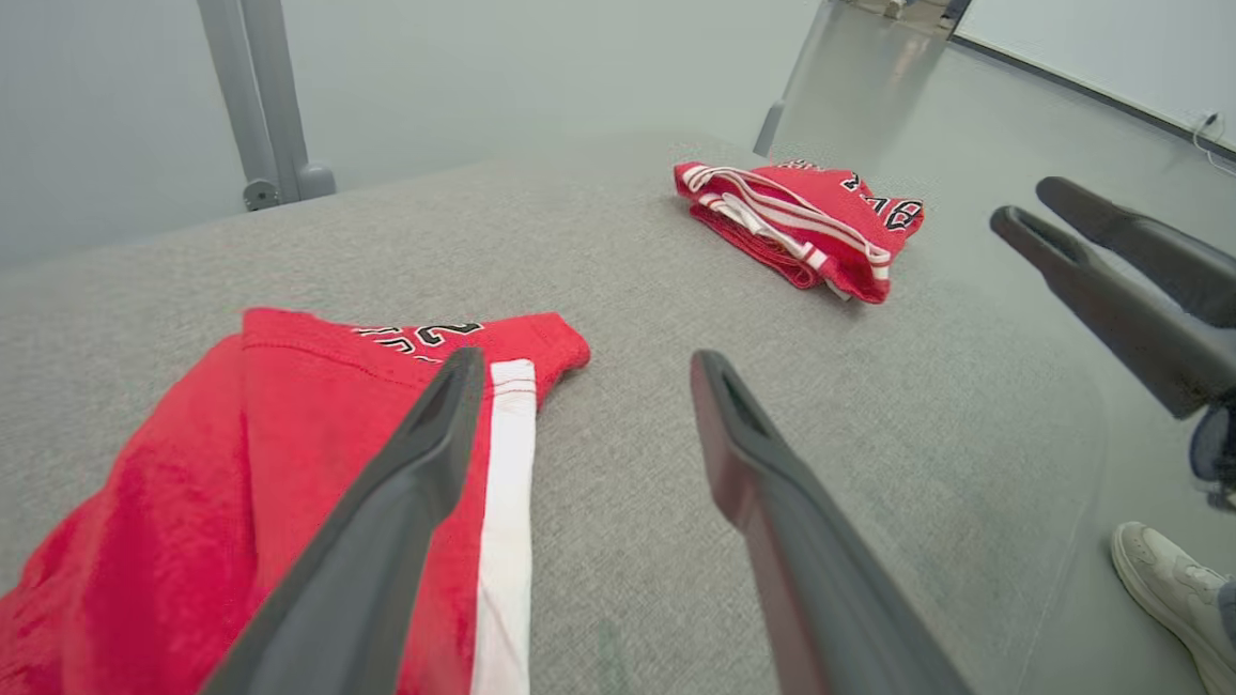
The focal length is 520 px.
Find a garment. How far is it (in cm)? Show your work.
Position in the image: (800, 213)
Opposite edges: (677, 165), (892, 259)
Size in the image = √((892 - 677)² + (259 - 165)²) = 235 px
Real size ≈ 17.0 cm
Distance = focal length · real size / size in the image = 520 · 17.0 / 235 = 37.6 cm
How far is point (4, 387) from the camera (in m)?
0.22
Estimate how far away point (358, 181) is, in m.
0.68
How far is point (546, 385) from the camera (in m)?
0.24
